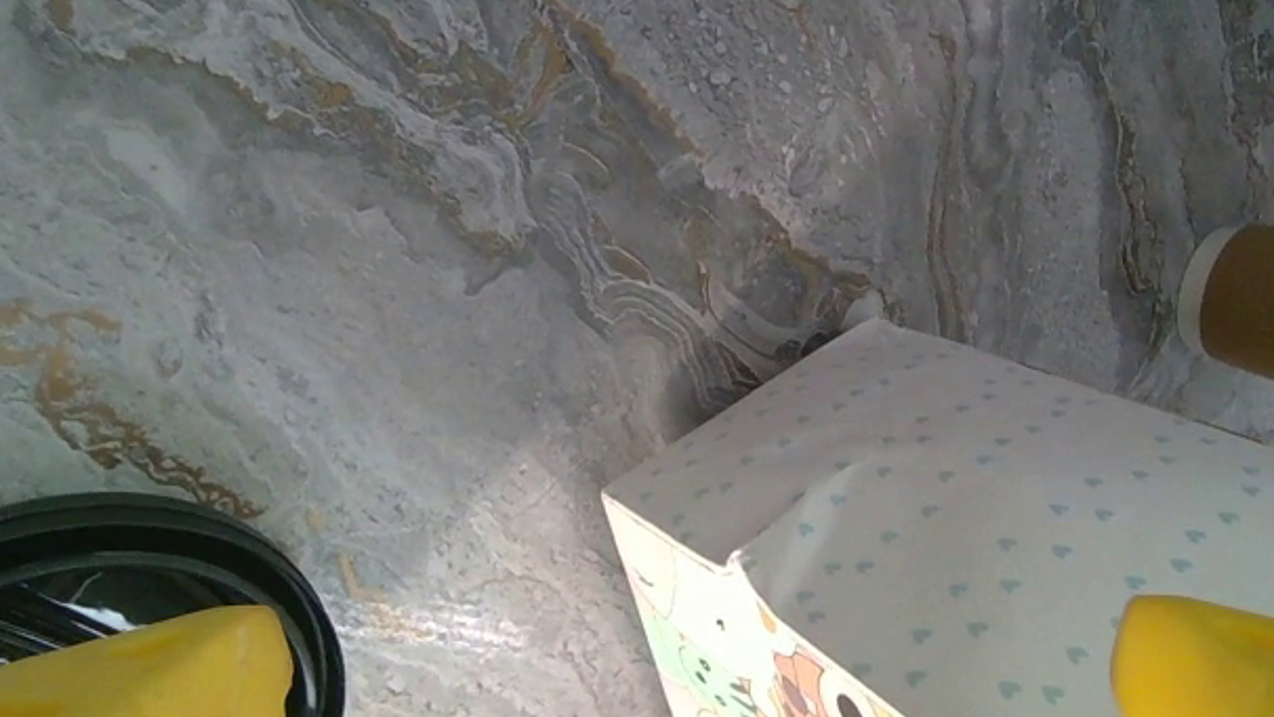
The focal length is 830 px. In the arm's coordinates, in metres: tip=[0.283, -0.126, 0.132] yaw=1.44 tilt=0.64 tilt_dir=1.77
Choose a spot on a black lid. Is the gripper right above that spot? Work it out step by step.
Black lid: at (99, 541)
Where the gripper would land: (392, 384)
Error right in the picture: about -0.058 m
Error up in the picture: about -0.010 m
Picture right, in the arm's axes = (cos(yaw), sin(yaw)) = (cos(1.44), sin(1.44)) = (0.130, 0.991)
Picture up, in the arm's axes = (-sin(yaw), cos(yaw)) = (-0.991, 0.130)
Move = error right * picture right + error up * picture up = -0.058 * (0.130, 0.991) + (-0.010) * (-0.991, 0.130) = (0.002, -0.059) m
New position = tip + move = (0.283, -0.126) + (0.002, -0.059) = (0.285, -0.185) m
Length of the move = sqrt(0.002^2 + (-0.059)^2) = 0.059 m
Lined up (within 0.02 m)? 0.059 >= 0.02, so no
